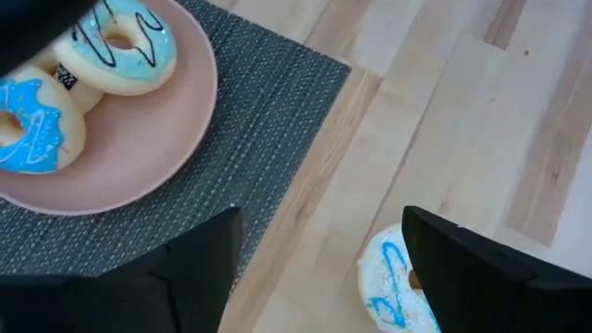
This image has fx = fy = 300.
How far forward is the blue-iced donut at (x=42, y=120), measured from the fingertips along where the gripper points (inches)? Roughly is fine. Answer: Roughly 4 inches ahead of the tips.
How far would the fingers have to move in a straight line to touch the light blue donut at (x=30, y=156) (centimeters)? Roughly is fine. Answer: Distance is 22 centimeters.
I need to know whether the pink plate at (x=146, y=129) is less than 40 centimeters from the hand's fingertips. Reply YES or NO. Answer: YES
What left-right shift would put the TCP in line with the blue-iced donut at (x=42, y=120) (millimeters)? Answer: 180 millimeters left.
